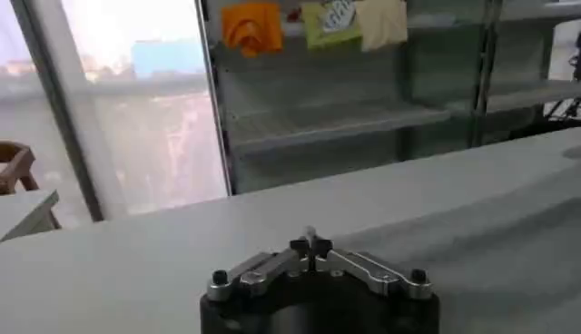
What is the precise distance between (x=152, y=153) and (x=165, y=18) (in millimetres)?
651

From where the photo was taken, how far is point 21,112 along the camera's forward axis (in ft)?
4.49

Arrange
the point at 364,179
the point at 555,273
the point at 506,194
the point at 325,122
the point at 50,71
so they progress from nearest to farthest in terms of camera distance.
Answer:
1. the point at 555,273
2. the point at 506,194
3. the point at 364,179
4. the point at 325,122
5. the point at 50,71

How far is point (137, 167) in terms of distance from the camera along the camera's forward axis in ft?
5.09

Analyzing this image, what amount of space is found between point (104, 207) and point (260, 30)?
4.212 ft

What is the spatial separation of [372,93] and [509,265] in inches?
51.88

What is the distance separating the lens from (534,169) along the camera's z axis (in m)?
0.51

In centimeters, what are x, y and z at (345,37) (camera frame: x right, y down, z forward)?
(17.9, -44.2, 99.1)

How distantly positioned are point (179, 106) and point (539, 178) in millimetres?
1435

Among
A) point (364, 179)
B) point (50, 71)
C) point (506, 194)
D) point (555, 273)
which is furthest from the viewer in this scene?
point (50, 71)

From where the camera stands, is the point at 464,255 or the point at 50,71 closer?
the point at 464,255

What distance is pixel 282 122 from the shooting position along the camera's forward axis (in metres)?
1.25

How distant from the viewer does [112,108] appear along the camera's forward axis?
4.707ft

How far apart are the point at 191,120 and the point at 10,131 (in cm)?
81.0

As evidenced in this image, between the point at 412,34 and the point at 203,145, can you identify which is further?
the point at 203,145

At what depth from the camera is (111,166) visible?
59.95 inches

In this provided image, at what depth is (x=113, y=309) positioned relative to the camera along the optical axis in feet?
0.95

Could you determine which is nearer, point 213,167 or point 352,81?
point 352,81

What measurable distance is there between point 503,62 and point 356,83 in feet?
3.00

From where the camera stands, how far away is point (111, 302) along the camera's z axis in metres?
0.30

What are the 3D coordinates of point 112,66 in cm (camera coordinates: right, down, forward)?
(-83.2, -48.3, 137.8)

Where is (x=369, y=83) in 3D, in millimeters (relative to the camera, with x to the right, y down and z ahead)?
(391, -432, 1488)

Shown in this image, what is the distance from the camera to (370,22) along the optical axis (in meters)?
1.01
